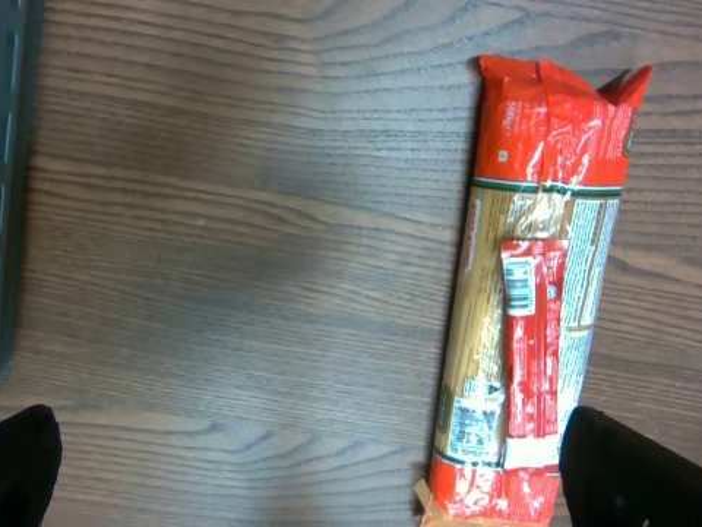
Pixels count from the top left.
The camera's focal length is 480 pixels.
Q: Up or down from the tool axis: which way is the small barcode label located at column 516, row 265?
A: down
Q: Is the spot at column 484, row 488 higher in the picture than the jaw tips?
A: no
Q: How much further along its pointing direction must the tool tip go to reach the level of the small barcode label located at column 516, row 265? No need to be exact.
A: 16 centimeters
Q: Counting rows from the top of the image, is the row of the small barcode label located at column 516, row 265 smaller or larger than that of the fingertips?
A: smaller
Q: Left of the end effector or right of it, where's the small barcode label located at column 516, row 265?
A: right
